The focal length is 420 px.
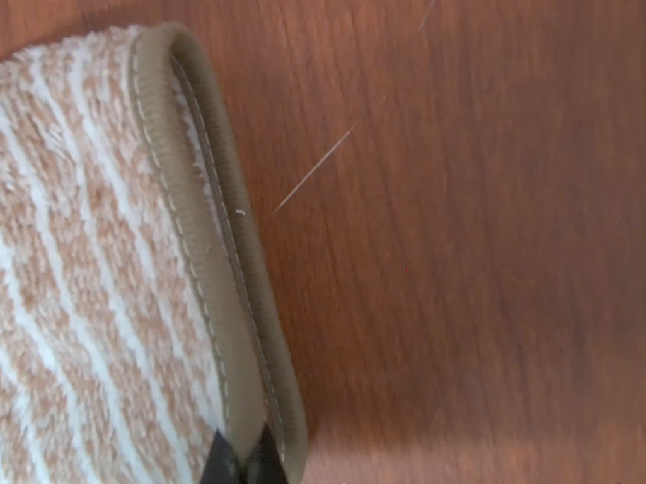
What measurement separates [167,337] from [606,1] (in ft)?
0.41

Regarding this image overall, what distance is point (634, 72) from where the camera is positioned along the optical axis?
111 millimetres

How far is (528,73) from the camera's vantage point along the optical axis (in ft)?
0.36

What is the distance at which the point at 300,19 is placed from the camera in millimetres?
103

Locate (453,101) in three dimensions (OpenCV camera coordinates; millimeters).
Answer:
(31, -33, 109)

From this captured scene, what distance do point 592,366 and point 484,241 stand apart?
0.04 metres

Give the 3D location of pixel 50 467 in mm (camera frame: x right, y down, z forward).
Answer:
(-68, 52, 99)

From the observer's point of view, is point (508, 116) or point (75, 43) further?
point (508, 116)

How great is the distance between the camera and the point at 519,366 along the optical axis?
0.12 m

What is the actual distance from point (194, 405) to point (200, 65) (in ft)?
0.24

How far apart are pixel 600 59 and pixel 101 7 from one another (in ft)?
0.41

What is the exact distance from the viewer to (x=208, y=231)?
89mm

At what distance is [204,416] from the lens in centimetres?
9.2

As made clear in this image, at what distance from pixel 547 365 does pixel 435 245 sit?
0.04 m

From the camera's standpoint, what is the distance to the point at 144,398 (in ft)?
0.31

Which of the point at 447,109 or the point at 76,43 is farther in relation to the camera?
the point at 447,109

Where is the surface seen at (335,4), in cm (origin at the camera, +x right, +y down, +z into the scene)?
(0.2, -5.5, 10.3)

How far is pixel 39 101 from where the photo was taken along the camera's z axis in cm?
8.7

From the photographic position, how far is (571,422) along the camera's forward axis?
0.413ft

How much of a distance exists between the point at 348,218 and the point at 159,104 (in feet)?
0.18

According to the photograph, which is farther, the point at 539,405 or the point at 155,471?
the point at 539,405
